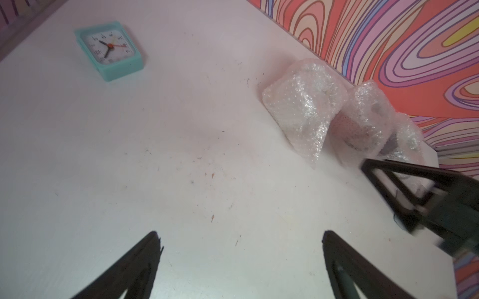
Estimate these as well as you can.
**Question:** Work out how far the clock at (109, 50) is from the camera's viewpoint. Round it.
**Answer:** Roughly 9in

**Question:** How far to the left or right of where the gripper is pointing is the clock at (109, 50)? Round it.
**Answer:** Left by 7in

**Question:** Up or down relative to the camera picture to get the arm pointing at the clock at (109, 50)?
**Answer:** Up

